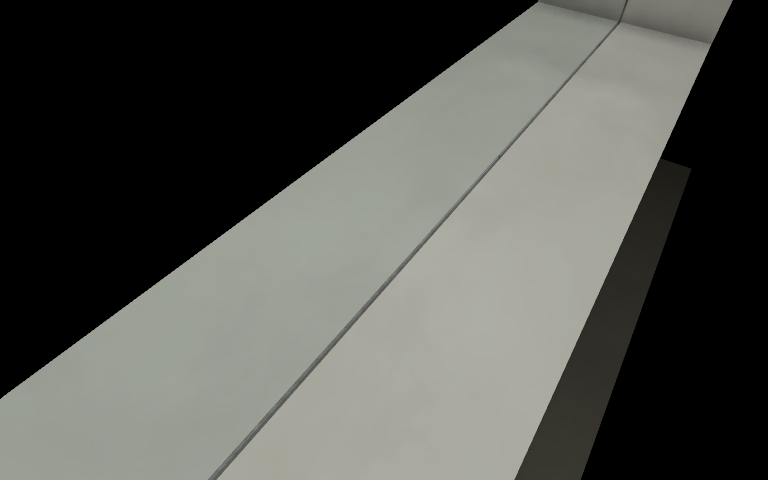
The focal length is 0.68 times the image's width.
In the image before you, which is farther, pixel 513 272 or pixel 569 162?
pixel 569 162

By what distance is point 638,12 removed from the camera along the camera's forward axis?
0.72m

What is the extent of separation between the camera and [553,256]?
1.234 ft

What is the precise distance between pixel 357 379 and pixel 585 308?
0.16 metres

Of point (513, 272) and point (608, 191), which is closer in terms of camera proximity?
point (513, 272)

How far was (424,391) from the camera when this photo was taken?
290 millimetres

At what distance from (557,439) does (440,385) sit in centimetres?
133.5

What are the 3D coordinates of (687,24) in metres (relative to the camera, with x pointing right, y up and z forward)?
(0.403, 0.286, 0.696)

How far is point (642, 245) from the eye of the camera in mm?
2078

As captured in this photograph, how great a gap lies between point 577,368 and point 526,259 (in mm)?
1412

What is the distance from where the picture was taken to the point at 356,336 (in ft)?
1.03

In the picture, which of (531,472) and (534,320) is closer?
(534,320)

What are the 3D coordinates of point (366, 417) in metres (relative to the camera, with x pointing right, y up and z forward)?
(-0.009, -0.094, 0.277)

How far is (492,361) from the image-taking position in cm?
30.7

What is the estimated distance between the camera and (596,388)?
5.199 ft

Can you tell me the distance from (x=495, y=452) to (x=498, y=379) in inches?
1.72

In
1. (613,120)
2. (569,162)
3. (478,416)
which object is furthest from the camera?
(613,120)

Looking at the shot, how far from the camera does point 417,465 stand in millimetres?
260

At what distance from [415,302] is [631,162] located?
268 millimetres

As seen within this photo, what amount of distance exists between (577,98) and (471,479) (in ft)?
1.43

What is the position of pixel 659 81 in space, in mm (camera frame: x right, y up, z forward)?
(316, 182, 601)

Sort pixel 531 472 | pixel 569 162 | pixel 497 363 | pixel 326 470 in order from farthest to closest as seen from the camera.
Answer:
pixel 531 472
pixel 569 162
pixel 497 363
pixel 326 470

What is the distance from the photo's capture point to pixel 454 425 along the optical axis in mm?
276
